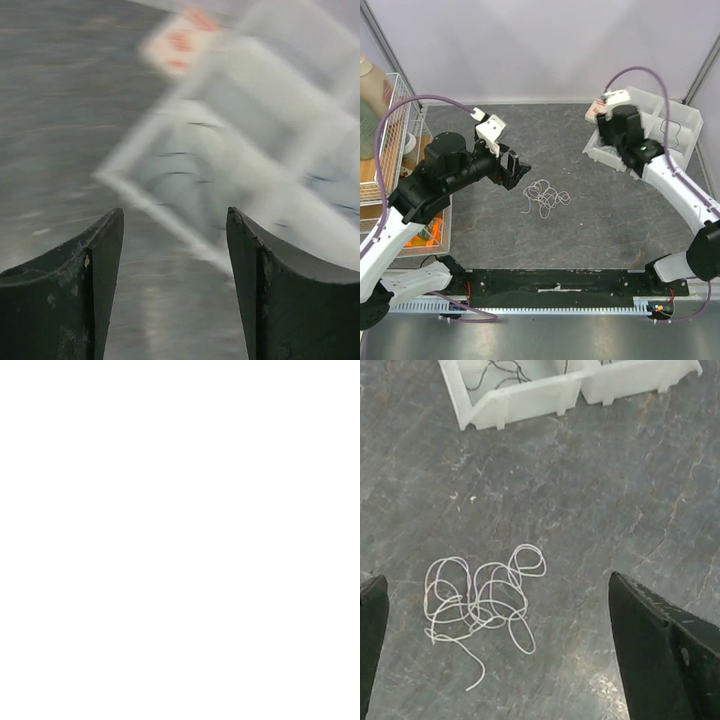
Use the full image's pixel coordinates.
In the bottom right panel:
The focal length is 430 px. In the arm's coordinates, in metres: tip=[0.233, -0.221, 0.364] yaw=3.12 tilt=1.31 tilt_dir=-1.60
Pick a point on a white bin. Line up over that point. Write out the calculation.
White bin: at (518, 400)
Where the gripper would land: (495, 685)
Offset right in the image: about 0.029 m
Offset up in the image: about 0.340 m
Image right, in the arm's axes = (cos(yaw), sin(yaw)) = (cos(3.12), sin(3.12)) = (-1.000, 0.022)
Image up, in the arm's axes = (-sin(yaw), cos(yaw)) = (-0.022, -1.000)
Move = offset right * image right + offset up * image up = 0.029 * (-1.000, 0.022) + 0.340 * (-0.022, -1.000) = (-0.036, -0.339) m
Target = tip + move = (0.233, -0.221) + (-0.036, -0.339) = (0.197, -0.560) m
Distance to move = sqrt((-0.036)^2 + (-0.339)^2) = 0.341 m
Lined up before moving (within 0.02 m)? 0.341 >= 0.02, so no
